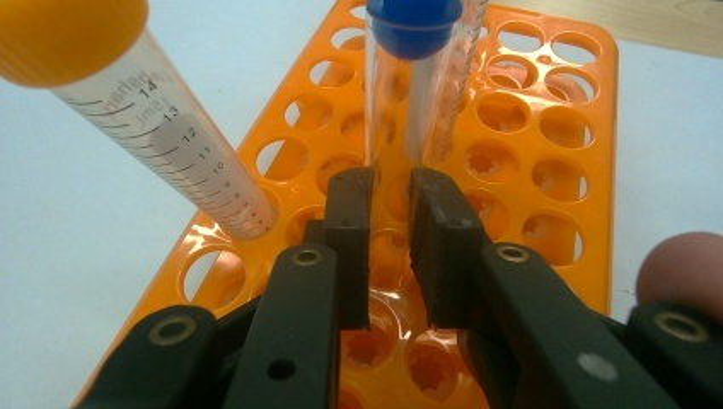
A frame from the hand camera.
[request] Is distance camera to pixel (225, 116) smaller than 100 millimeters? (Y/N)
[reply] N.
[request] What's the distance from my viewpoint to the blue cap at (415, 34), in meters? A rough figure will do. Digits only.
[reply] 0.05
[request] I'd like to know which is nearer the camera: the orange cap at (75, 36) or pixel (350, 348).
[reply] orange cap at (75, 36)
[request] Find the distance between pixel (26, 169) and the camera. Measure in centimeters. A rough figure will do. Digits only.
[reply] 19
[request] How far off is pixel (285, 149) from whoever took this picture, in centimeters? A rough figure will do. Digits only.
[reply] 13
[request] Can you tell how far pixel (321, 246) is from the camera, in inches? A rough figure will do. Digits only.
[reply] 3
